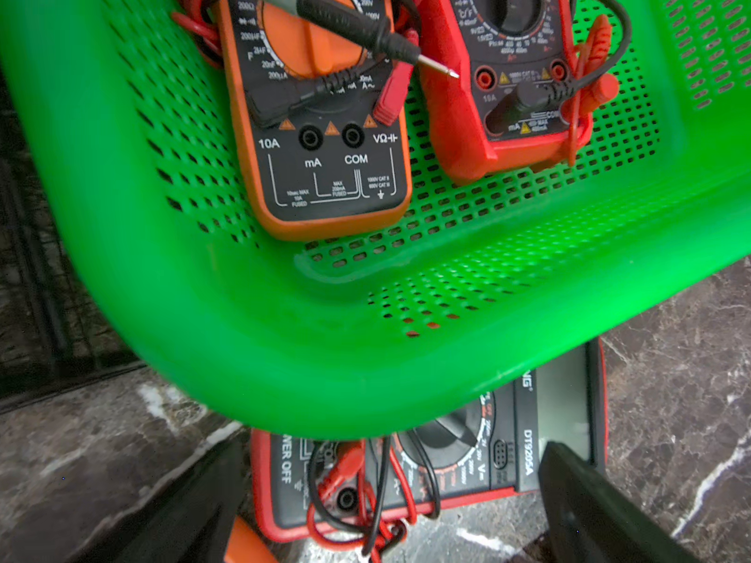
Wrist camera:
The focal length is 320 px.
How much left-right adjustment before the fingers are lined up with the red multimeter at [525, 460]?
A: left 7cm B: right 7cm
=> B: right 7cm
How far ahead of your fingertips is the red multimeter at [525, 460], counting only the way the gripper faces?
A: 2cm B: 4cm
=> B: 4cm
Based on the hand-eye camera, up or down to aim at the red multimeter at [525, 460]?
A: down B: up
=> A: down
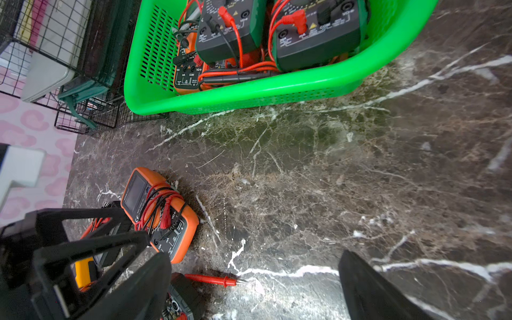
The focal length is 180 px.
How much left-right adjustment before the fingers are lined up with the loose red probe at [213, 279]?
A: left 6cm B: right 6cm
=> A: left 6cm
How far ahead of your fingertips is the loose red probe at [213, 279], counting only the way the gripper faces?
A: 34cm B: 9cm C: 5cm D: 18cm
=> B: 9cm
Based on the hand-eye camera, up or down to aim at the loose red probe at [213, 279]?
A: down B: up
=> A: down
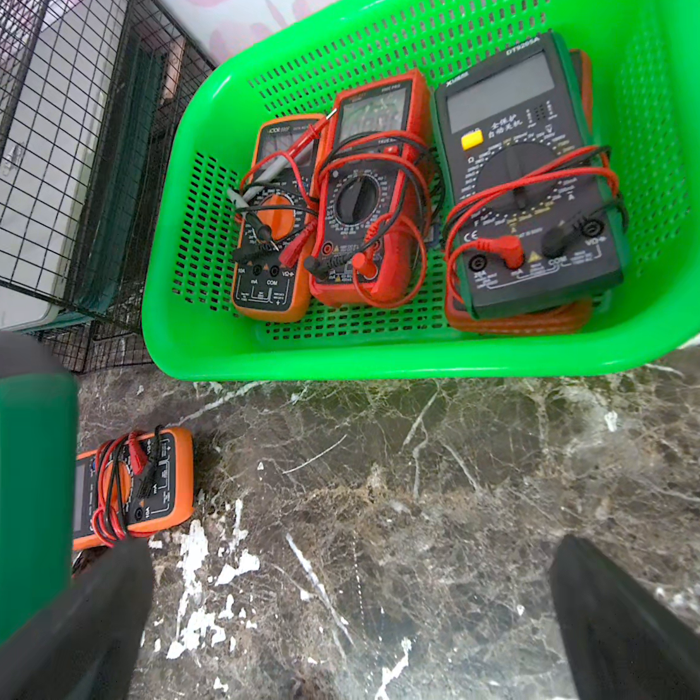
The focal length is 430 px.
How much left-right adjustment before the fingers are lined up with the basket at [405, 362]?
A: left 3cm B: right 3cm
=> B: right 3cm
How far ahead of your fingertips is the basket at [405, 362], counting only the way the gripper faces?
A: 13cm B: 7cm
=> A: 13cm
